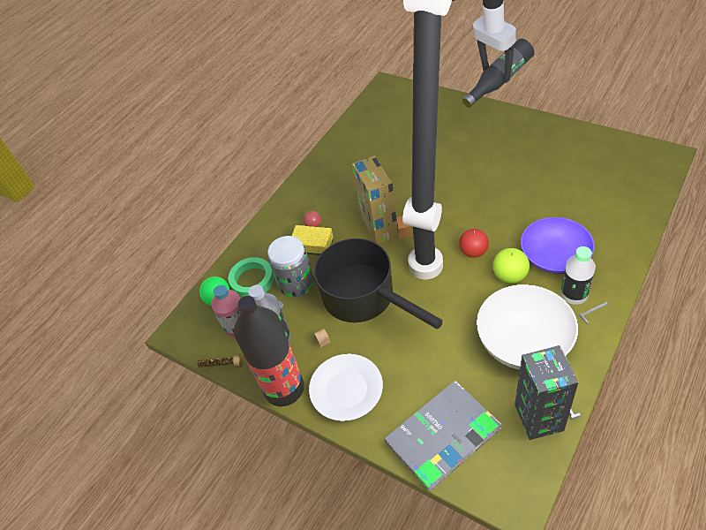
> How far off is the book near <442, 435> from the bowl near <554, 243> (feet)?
I get 1.8 feet.
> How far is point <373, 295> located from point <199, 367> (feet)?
That's roughly 1.3 feet.
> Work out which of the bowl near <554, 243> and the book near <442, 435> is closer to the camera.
The book, by the look of it.
